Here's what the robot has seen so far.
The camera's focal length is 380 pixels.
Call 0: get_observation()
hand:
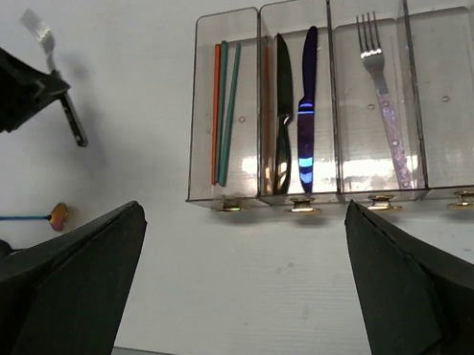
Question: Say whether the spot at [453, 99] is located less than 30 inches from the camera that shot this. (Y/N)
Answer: Y

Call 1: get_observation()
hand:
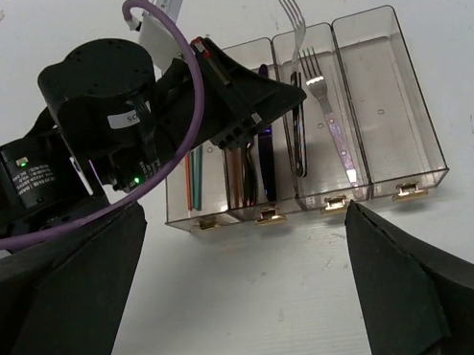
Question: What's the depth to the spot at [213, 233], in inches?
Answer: The depth is 19.6 inches.

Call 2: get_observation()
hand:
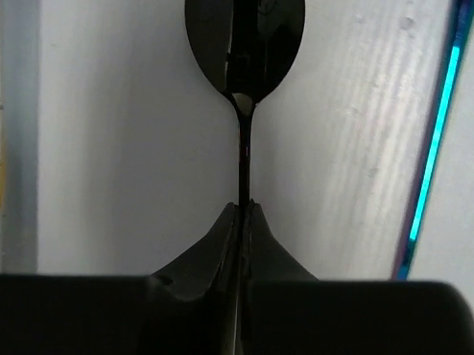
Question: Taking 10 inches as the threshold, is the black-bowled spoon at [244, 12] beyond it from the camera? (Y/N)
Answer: N

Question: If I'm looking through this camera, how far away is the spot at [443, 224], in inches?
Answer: It's roughly 5.5 inches from the lens.

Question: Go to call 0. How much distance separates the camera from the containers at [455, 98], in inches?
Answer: The containers at [455, 98] sits about 15.5 inches away.

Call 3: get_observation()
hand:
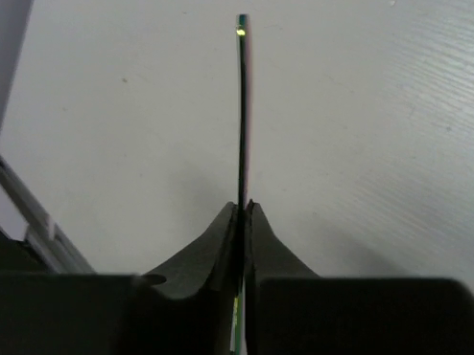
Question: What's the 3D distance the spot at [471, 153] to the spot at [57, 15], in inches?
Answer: Approximately 19.6 inches.

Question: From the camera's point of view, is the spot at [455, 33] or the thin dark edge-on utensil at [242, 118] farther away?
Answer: The thin dark edge-on utensil at [242, 118] is farther.

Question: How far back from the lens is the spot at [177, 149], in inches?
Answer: 13.8 inches.

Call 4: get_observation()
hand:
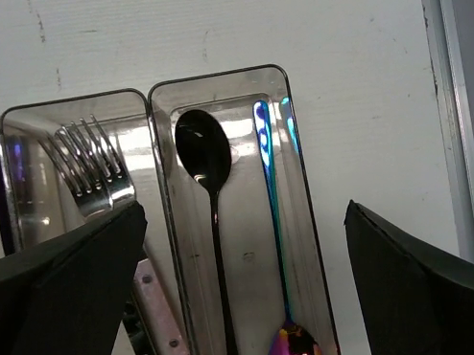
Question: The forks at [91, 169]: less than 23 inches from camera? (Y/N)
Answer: Y

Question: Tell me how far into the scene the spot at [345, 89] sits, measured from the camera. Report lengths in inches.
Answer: Around 10.6 inches.

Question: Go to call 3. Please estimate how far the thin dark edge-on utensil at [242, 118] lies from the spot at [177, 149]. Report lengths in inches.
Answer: 3.2 inches

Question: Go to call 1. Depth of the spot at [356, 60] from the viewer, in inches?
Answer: I'd estimate 19.9 inches.

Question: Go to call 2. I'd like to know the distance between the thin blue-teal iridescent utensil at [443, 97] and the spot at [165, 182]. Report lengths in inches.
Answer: approx 4.3 inches

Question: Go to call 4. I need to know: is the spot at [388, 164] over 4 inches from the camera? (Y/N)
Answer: Y

